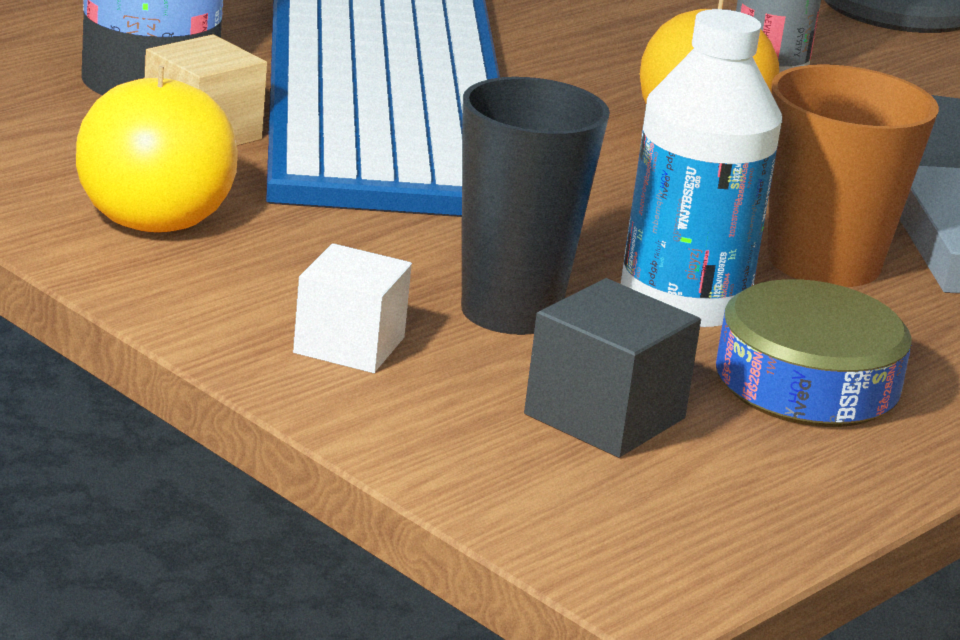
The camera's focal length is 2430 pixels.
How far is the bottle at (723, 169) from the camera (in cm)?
112.4
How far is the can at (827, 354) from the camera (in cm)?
108.0
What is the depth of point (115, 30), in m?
1.31
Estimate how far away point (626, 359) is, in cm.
101.5
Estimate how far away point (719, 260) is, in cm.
114.1
